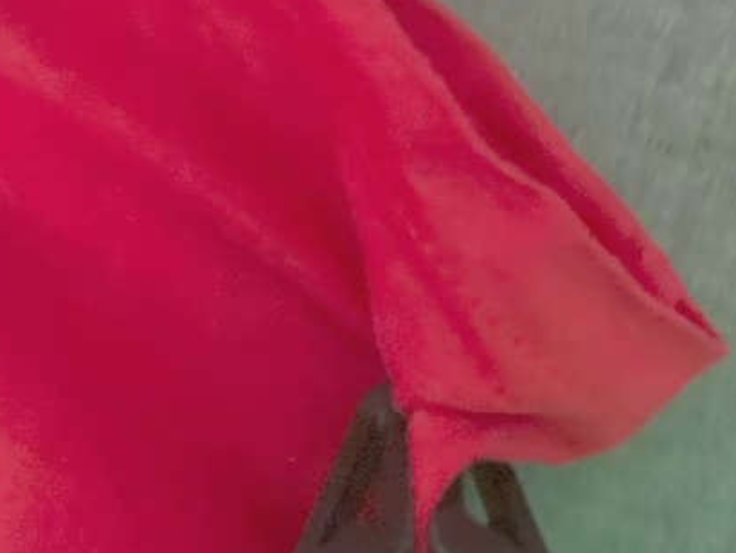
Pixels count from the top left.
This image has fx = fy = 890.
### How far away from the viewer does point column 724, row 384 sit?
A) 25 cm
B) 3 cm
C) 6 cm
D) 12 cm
D

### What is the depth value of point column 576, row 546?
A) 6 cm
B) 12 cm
B

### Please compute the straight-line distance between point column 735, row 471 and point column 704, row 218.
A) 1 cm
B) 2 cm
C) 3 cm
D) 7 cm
C

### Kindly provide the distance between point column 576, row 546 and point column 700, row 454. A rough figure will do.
2 cm

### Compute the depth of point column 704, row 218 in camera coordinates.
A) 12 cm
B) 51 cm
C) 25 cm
A

